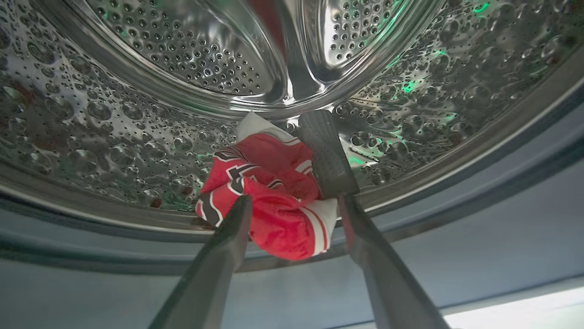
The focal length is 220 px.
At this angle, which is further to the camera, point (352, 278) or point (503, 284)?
point (352, 278)

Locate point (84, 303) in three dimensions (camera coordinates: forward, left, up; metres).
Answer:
(0.118, 0.117, -0.080)

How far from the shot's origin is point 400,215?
0.530 feet

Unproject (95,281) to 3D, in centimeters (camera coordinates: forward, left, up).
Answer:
(12.8, 11.8, -7.2)

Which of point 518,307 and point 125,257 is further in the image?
point 125,257

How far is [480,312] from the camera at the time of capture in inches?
4.54

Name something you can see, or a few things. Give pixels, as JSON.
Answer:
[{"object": "red jersey", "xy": [274, 215]}, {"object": "drum", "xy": [114, 137]}]

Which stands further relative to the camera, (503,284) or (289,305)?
(289,305)

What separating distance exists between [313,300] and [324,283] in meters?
0.014

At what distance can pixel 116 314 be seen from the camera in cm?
12.5

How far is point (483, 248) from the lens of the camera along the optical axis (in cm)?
12.0

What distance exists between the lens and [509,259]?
0.358ft

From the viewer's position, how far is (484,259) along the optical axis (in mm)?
118

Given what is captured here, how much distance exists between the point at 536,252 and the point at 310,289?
0.427ft

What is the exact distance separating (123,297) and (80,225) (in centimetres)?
5.6

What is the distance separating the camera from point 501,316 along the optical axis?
0.110 m

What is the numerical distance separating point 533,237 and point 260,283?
16.5 cm

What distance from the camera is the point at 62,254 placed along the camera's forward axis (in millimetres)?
124
